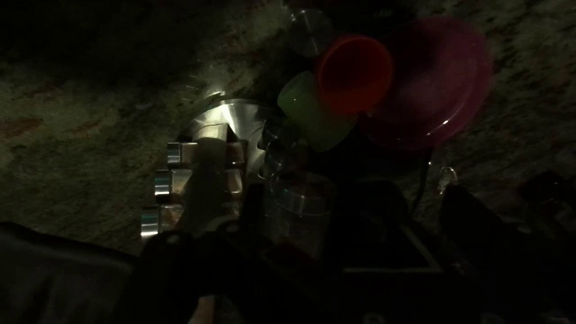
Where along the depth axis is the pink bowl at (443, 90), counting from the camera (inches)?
18 inches
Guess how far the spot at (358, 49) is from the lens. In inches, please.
13 inches
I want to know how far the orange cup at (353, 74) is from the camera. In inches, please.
13 inches
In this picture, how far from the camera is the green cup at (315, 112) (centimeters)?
37 centimeters
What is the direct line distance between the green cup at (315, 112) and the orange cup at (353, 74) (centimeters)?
6 centimeters
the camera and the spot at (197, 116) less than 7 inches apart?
no
